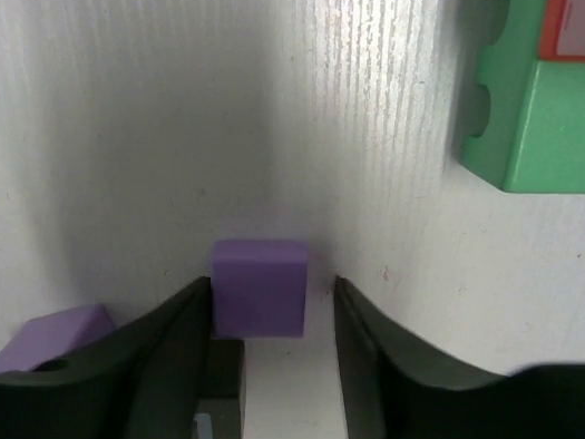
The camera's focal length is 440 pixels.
Question: Approaching the green block at 556,137 to sweep it apart from the purple block at 257,274: come at it from the right or left, in camera terms?
A) right
B) left
Answer: B) left

Question: Putting the purple block at 257,274 and the green block at 556,137 in a lunchbox without changing their sideways order in the image, on which side does the green block at 556,137 end up: right or left?
A) left
B) right
Answer: B) right

